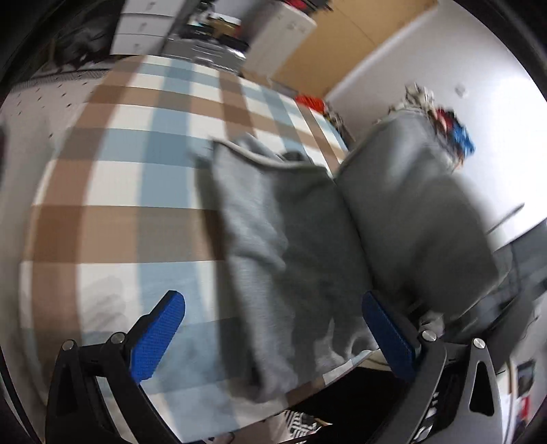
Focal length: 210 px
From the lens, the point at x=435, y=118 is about 0.934 metres away.
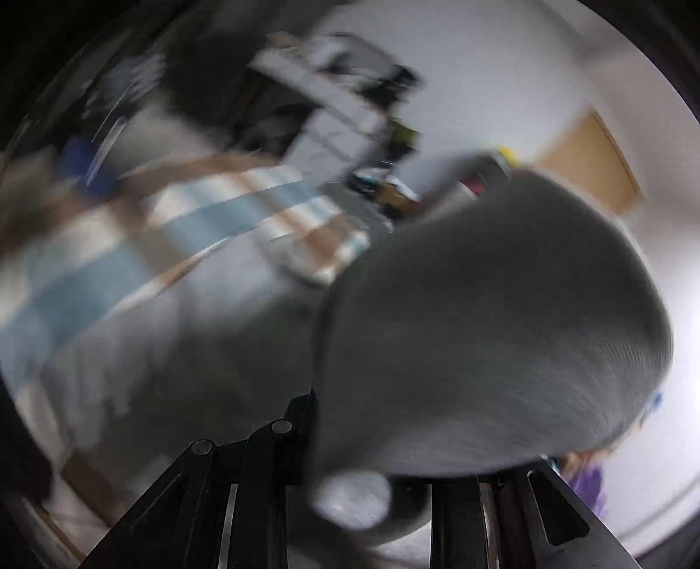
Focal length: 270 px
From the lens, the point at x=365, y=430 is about 0.064 metres away.
